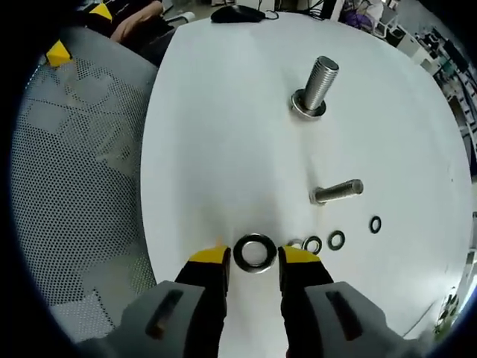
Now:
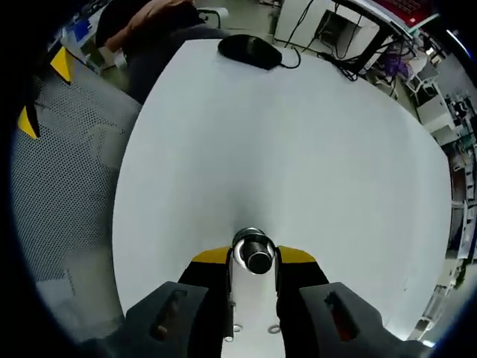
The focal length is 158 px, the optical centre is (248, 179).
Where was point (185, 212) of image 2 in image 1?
[230, 105]
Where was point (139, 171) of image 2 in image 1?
[170, 98]
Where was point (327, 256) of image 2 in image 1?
[374, 125]
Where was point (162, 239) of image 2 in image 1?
[208, 140]
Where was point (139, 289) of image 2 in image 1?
[182, 237]
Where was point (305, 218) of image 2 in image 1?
[339, 93]
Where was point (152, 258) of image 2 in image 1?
[198, 172]
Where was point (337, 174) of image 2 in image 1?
[343, 67]
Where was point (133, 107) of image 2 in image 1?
[150, 68]
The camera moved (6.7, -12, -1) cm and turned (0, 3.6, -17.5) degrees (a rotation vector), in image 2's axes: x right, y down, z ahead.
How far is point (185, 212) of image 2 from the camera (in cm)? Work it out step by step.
Match in image 1: (230, 105)
Lens distortion: too large to triangulate
Depth by eye ≈ 16.6 cm
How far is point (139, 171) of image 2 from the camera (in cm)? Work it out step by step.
Match in image 1: (170, 98)
Lens distortion: too large to triangulate
Depth by eye ≈ 16.7 cm
